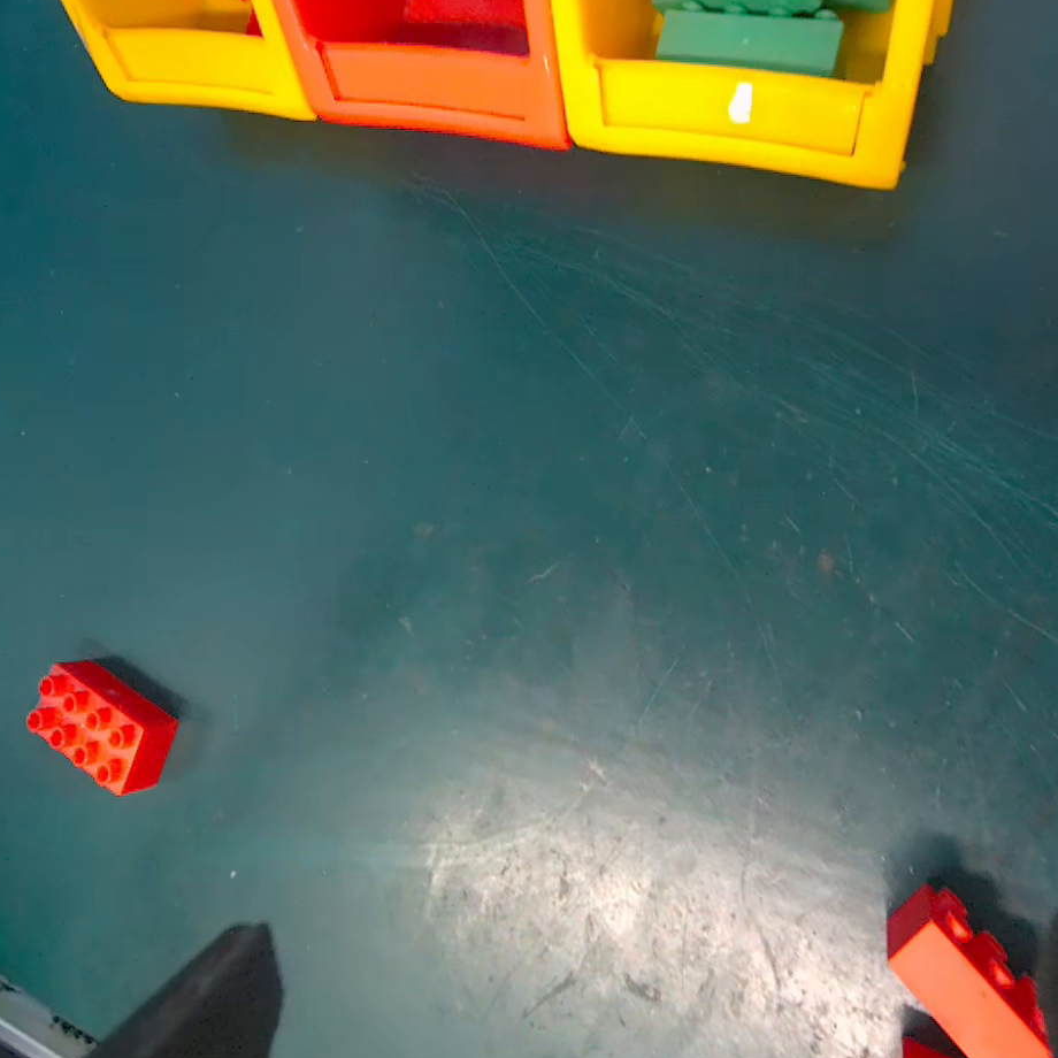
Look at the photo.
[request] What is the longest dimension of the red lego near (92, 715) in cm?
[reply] 7.2
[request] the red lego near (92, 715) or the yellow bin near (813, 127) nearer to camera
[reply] yellow bin
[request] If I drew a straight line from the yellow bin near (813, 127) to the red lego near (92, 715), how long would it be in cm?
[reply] 37.7
